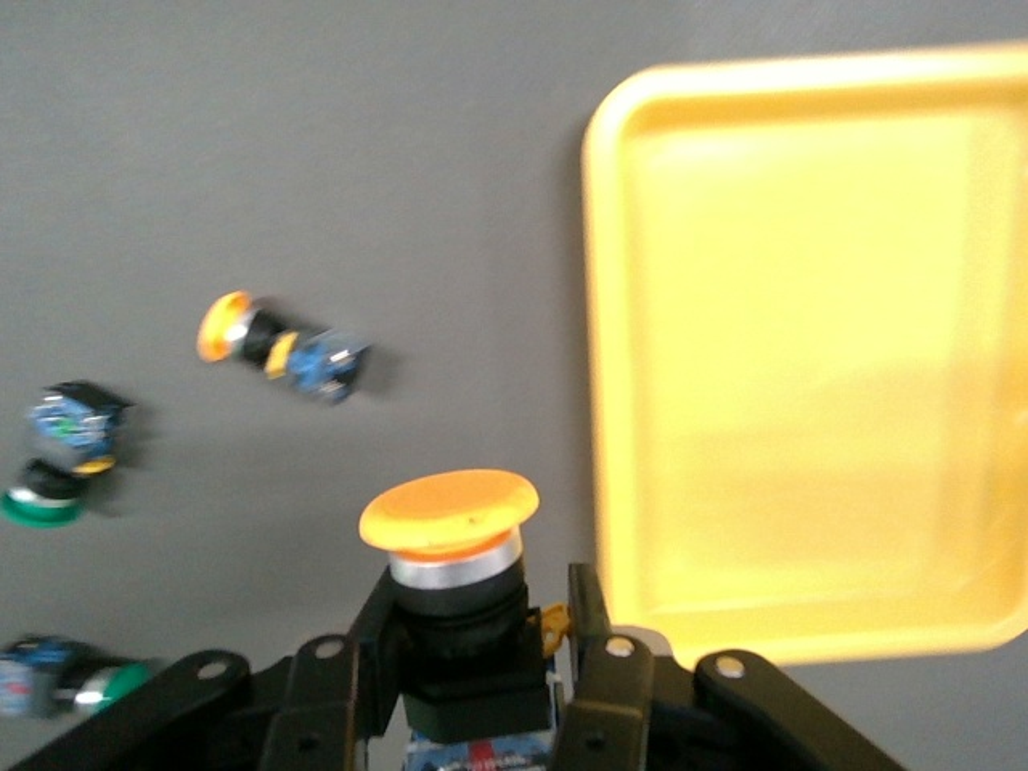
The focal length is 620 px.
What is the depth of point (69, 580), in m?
0.387
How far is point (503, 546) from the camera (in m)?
0.129
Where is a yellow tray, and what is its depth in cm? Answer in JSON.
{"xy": [805, 225], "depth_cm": 34.1}
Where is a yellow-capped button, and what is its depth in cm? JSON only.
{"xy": [452, 514], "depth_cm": 13.0}
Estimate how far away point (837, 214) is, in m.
0.340
